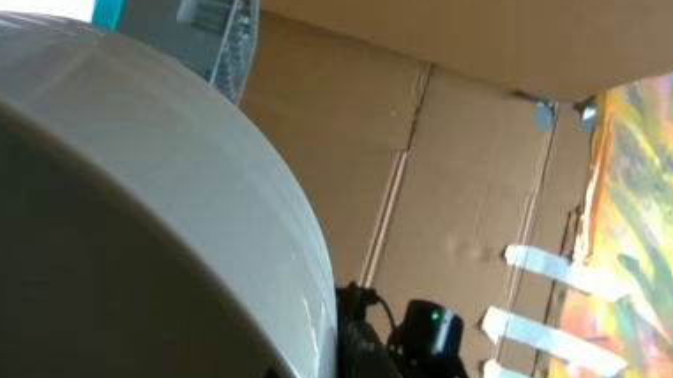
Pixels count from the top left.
What distance is point (x=506, y=297) from the camera at? Answer in a sentence.
Answer: I'd estimate 4.9 ft.
In this picture, how far from the camera is point (x=304, y=73)? Tell me briefly.
Answer: About 4.5 ft.
What is the distance between the camera and point (x=525, y=221)? Tell me briefly.
Answer: Roughly 4.9 ft from the viewpoint.
Determine whether point (x=502, y=11) is positioned farther from the camera than point (x=550, y=311). (Y/N)
Answer: N
What is the depth value of point (x=394, y=278)? Tell me briefly.
Answer: Depth: 4.7 ft.
Give the depth of point (x=396, y=68) relative to the camera. Tell me briefly.
Answer: Maybe 4.6 ft.
distance from point (x=550, y=311) to point (x=396, y=68)? Tell me briefly.
Answer: Roughly 2.5 ft in a straight line.
